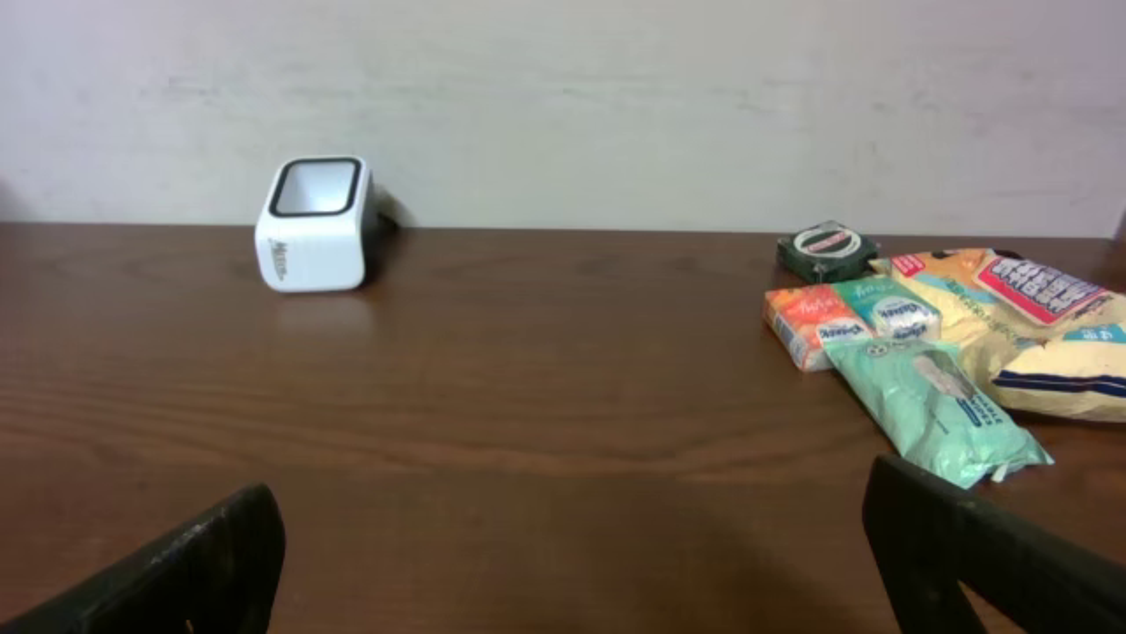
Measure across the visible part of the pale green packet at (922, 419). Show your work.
Real size ≈ 5.7 cm
Endpoints: (895, 444), (969, 379)
Apparent size = √((969 − 895)² + (444 − 379)²) = 98 px
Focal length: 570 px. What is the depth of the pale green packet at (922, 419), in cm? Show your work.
Distance = focal length × real size ÷ apparent size = 570 × 5.7 ÷ 98 = 33.2 cm
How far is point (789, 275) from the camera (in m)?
0.527
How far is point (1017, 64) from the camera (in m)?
0.505
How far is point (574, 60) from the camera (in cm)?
52.1
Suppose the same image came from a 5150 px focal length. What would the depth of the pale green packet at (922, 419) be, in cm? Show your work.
Distance = focal length × real size ÷ apparent size = 5150 × 5.7 ÷ 98 = 299.5 cm
